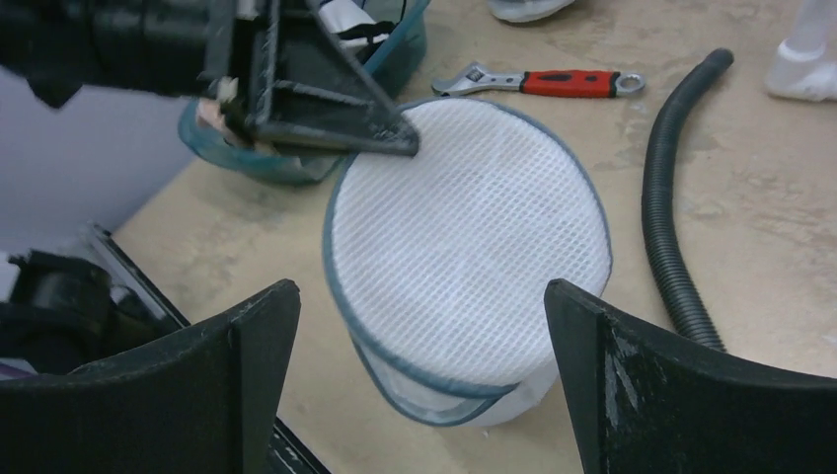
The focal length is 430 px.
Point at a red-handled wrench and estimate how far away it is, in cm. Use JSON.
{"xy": [597, 84], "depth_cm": 46.9}
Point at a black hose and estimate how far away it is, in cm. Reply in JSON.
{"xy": [681, 298], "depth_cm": 31.2}
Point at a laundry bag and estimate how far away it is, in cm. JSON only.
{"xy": [466, 222], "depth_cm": 24.2}
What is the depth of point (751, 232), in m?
0.35
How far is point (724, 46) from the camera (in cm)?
46.3
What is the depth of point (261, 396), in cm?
11.4
